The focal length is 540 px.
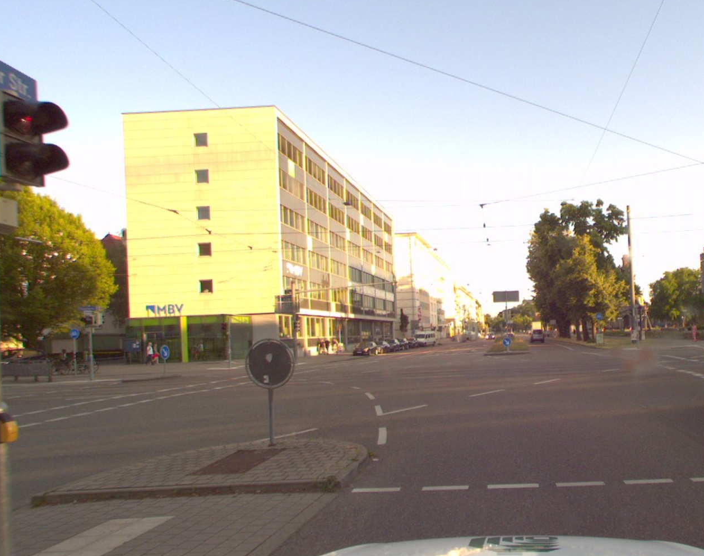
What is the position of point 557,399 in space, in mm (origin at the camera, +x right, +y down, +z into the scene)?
(4415, 2574, 10924)

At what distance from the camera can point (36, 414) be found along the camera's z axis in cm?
1632

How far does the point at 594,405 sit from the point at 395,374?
11.7 metres

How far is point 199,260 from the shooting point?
181ft

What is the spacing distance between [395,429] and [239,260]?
153 ft

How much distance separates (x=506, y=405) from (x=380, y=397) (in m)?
3.89

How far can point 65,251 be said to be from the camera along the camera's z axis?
52711mm

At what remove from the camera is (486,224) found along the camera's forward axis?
19.1m

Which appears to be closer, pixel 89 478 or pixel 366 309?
pixel 89 478

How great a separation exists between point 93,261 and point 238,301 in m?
12.0

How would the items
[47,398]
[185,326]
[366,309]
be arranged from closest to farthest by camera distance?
1. [47,398]
2. [185,326]
3. [366,309]

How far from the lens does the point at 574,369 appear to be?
58.2ft

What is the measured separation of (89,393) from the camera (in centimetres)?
2234

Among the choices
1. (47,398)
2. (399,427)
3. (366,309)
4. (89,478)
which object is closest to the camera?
(89,478)

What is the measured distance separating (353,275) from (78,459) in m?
66.9

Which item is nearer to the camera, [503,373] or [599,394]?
[599,394]

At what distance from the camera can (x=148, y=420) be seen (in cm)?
1298

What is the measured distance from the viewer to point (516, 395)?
12140mm

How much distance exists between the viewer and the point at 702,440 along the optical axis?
20.3ft

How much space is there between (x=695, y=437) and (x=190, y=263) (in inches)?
2060

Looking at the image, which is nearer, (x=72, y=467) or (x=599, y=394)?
(x=72, y=467)

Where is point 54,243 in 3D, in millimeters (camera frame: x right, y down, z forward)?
(-22338, -2319, 52317)

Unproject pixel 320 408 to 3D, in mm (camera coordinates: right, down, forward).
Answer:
(-601, 2901, 12678)
